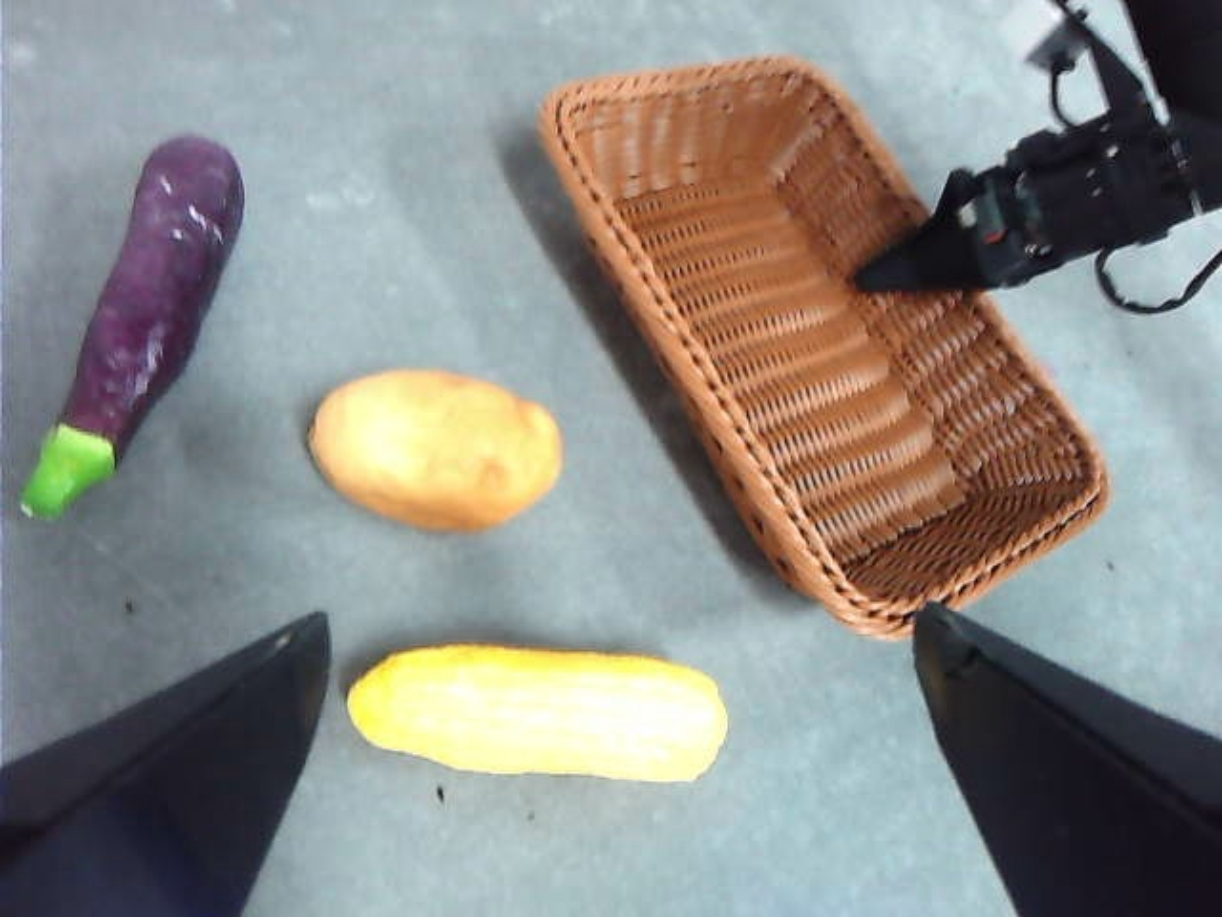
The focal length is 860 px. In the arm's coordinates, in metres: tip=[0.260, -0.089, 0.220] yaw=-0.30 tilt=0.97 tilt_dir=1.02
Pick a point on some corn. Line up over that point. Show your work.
Corn: at (468, 707)
Spot straight below the gripper: (419, 846)
Offset right in the image ≈ 0.005 m
Offset up in the image ≈ 0.037 m
Image right, in the arm's axes = (cos(yaw), sin(yaw)) = (cos(-0.30), sin(-0.30)) = (0.955, -0.296)
Image up, in the arm's axes = (-sin(yaw), cos(yaw)) = (0.296, 0.955)
Move = offset right × image right + offset up × image up = 0.005 × (0.955, -0.296) + 0.037 × (0.296, 0.955) = (0.016, 0.034) m
Target = tip + move = (0.260, -0.089) + (0.016, 0.034) = (0.276, -0.055) m
Distance to move = √(0.016² + 0.034²) = 0.038 m
Lined up before moving (within 0.02 m)? 0.038 ≥ 0.02, so no
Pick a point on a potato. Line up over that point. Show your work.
Potato: at (430, 447)
Spot straight below the gripper: (419, 846)
Offset right in the image ≈ -0.020 m
Offset up in the image ≈ 0.120 m
Image right, in the arm's axes = (cos(yaw), sin(yaw)) = (cos(-0.30), sin(-0.30)) = (0.955, -0.296)
Image up, in the arm's axes = (-sin(yaw), cos(yaw)) = (0.296, 0.955)
Move = offset right × image right + offset up × image up = -0.020 × (0.955, -0.296) + 0.120 × (0.296, 0.955) = (0.016, 0.121) m
Target = tip + move = (0.260, -0.089) + (0.016, 0.121) = (0.276, 0.032) m
Distance to move = √(0.016² + 0.121²) = 0.122 m
Lined up before moving (within 0.02 m)? 0.122 ≥ 0.02, so no
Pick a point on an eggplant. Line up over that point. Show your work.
Eggplant: at (155, 300)
Spot straight below the gripper: (419, 846)
Offset right in the image ≈ -0.123 m
Offset up in the image ≈ 0.172 m
Image right, in the arm's axes = (cos(yaw), sin(yaw)) = (cos(-0.30), sin(-0.30)) = (0.955, -0.296)
Image up, in the arm's axes = (-sin(yaw), cos(yaw)) = (0.296, 0.955)
Move = offset right × image right + offset up × image up = -0.123 × (0.955, -0.296) + 0.172 × (0.296, 0.955) = (-0.067, 0.201) m
Target = tip + move = (0.260, -0.089) + (-0.067, 0.201) = (0.193, 0.112) m
Distance to move = √((-0.067)² + 0.201²) = 0.212 m
Lined up before moving (within 0.02 m)? 0.212 ≥ 0.02, so no
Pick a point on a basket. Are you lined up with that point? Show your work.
Basket: at (898, 453)
Spot straight below the gripper: (419, 846)
Offset right in the image ≈ 0.223 m
Offset up in the image ≈ 0.198 m
Image right, in the arm's axes = (cos(yaw), sin(yaw)) = (cos(-0.30), sin(-0.30)) = (0.955, -0.296)
Image up, in the arm's axes = (-sin(yaw), cos(yaw)) = (0.296, 0.955)
Move = offset right × image right + offset up × image up = 0.223 × (0.955, -0.296) + 0.198 × (0.296, 0.955) = (0.272, 0.123) m
Target = tip + move = (0.260, -0.089) + (0.272, 0.123) = (0.532, 0.034) m
Distance to move = √(0.272² + 0.123²) = 0.299 m
Lined up (within 0.02 m)? 0.299 ≥ 0.02, so no
